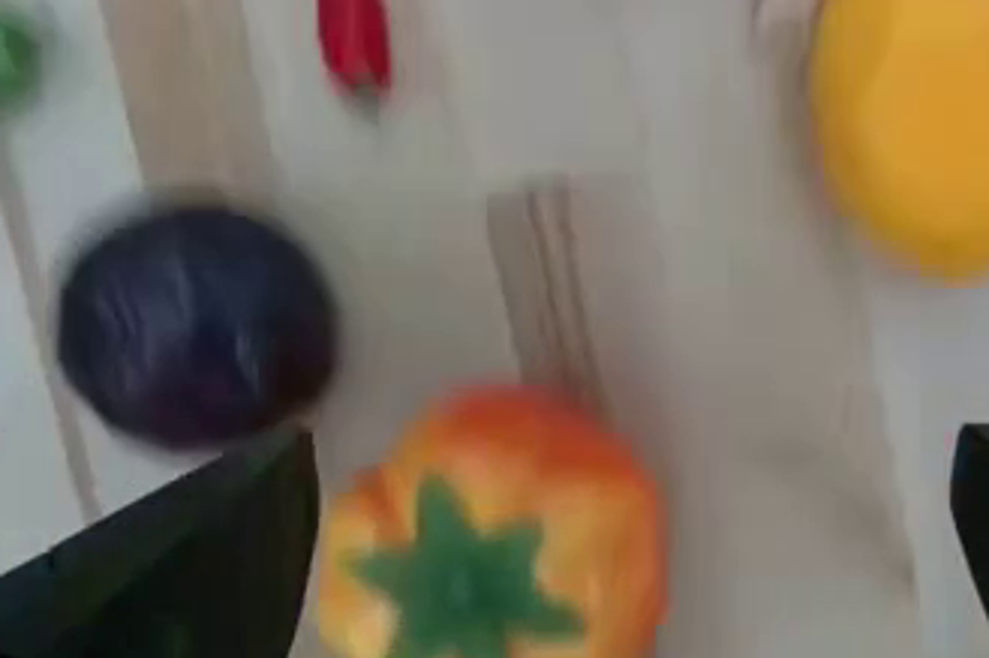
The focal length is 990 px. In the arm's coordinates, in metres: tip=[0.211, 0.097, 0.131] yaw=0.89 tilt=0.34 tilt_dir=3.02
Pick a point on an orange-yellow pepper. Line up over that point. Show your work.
Orange-yellow pepper: at (491, 572)
Going straight down, the gripper lands at: (690, 340)
Offset right in the image ≈ -0.036 m
Offset up in the image ≈ -0.041 m
Image right, in the arm's axes = (cos(yaw), sin(yaw)) = (cos(0.89), sin(0.89)) = (0.629, 0.777)
Image up, in the arm's axes = (-sin(yaw), cos(yaw)) = (-0.777, 0.629)
Move = offset right × image right + offset up × image up = -0.036 × (0.629, 0.777) + (-0.041) × (-0.777, 0.629) = (0.009, -0.054) m
New position = tip + move = (0.211, 0.097) + (0.009, -0.054) = (0.220, 0.043) m
Distance to move = √(0.009² + (-0.054)²) = 0.055 m
Lined up to begin with (within 0.02 m)? 0.055 ≥ 0.02, so no
